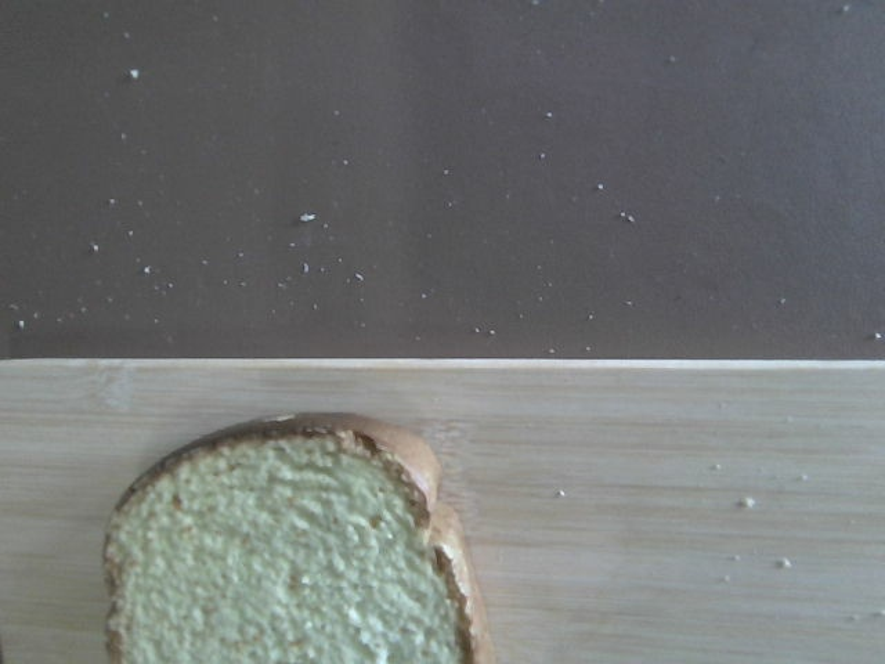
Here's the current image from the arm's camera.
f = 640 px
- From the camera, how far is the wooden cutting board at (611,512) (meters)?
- 0.189 metres
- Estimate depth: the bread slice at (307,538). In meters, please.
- 0.183 metres
